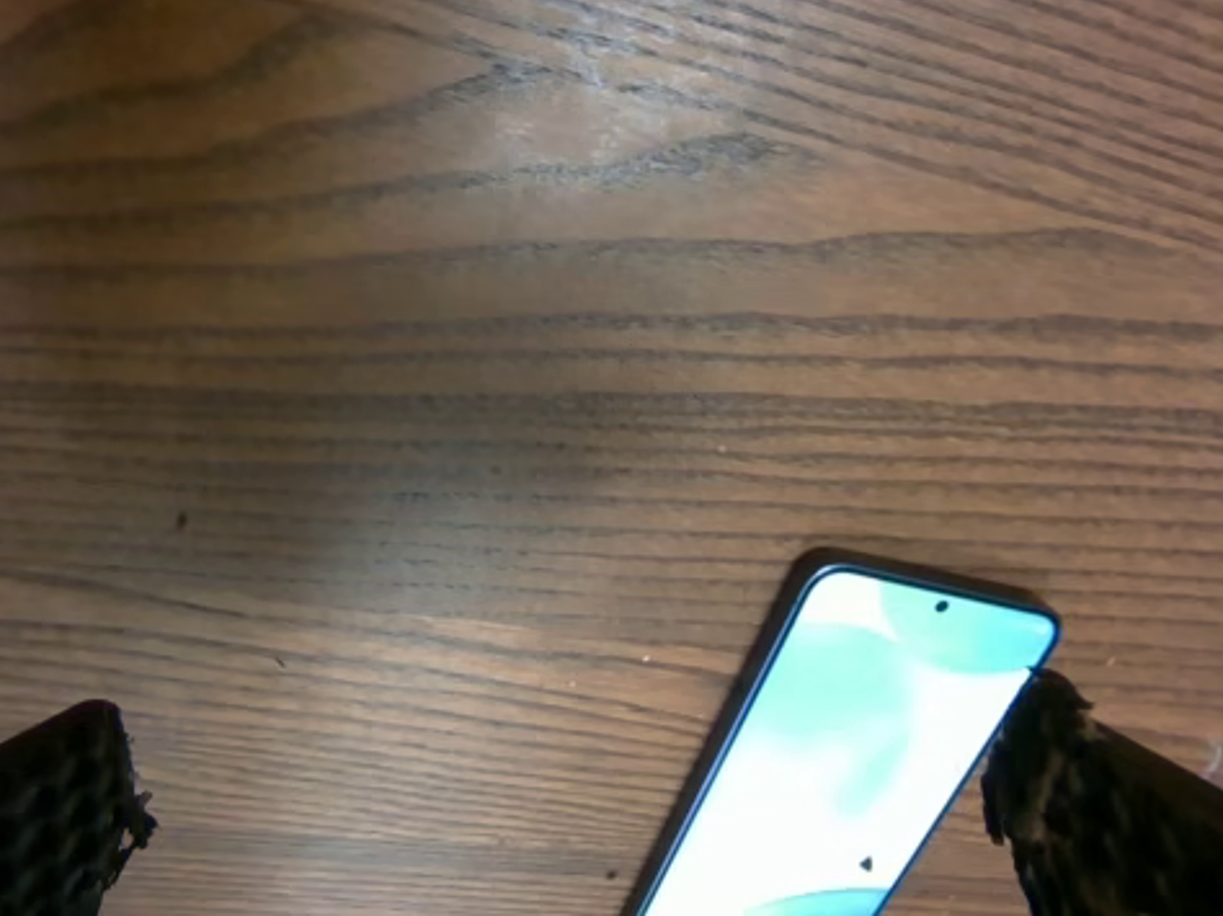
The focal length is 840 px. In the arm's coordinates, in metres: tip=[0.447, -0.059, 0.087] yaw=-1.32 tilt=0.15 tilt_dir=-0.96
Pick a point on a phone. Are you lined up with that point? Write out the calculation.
Phone: at (901, 654)
Where the gripper would land: (472, 441)
Gap right in the image: about 0.107 m
Gap up in the image: about -0.059 m
Image right, in the arm's axes = (cos(yaw), sin(yaw)) = (cos(-1.32), sin(-1.32)) = (0.248, -0.969)
Image up, in the arm's axes = (-sin(yaw), cos(yaw)) = (0.969, 0.248)
Move = gap right * image right + gap up * image up = 0.107 * (0.248, -0.969) + (-0.059) * (0.969, 0.248) = (-0.031, -0.118) m
New position = tip + move = (0.447, -0.059) + (-0.031, -0.118) = (0.416, -0.177) m
Distance to move = sqrt((-0.031)^2 + (-0.118)^2) = 0.122 m
Lined up (within 0.02 m)? 0.122 >= 0.02, so no
